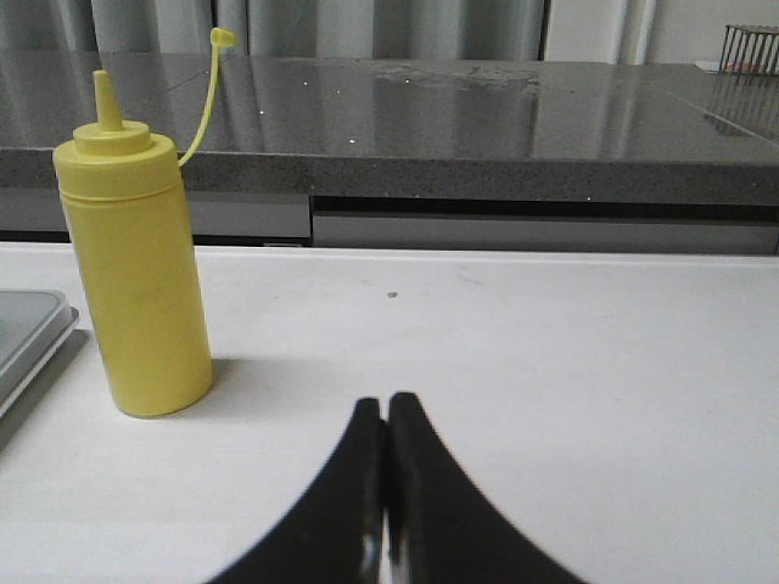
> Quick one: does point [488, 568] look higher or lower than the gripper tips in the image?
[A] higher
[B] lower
[B]
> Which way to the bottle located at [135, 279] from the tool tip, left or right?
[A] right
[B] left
[B]
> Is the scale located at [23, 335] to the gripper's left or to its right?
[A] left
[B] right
[A]
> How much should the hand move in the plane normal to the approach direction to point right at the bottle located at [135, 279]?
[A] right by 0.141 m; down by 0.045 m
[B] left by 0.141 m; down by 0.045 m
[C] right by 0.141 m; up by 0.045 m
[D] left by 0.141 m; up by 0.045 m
[B]
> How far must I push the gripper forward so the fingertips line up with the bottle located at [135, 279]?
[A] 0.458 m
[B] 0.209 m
[B]
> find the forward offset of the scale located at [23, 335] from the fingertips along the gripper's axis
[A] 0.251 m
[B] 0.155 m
[A]
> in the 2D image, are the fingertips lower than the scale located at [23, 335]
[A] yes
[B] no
[A]
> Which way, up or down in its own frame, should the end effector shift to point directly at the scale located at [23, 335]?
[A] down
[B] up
[A]
